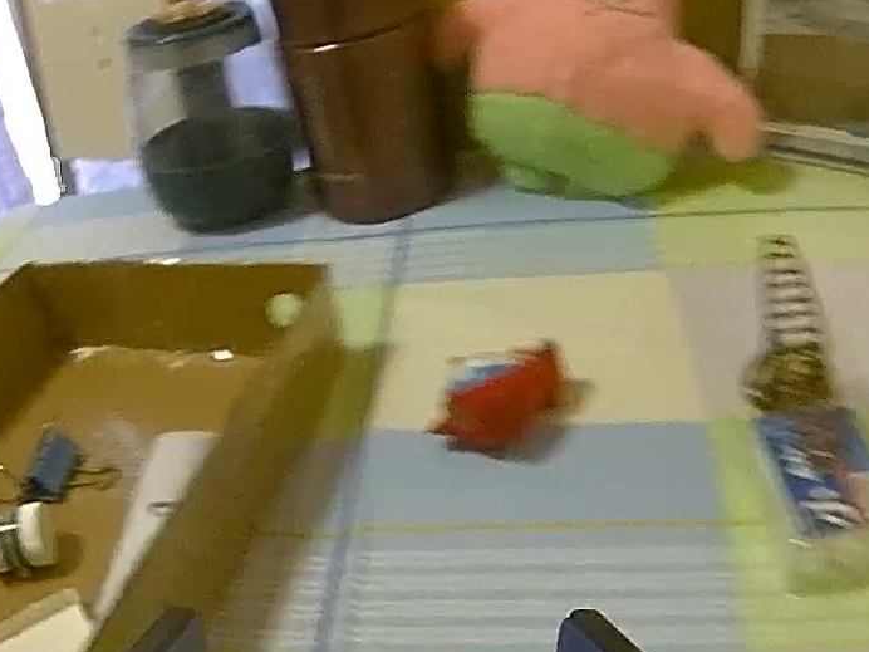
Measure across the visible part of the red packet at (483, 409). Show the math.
Actual size ≈ 7.3 cm
Opposite edges: (433, 424), (570, 385)
Size in pixels = √((570 - 433)² + (424 - 385)²) = 142 px
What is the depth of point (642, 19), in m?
0.576
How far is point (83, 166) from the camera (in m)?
1.557
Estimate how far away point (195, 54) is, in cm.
63.4
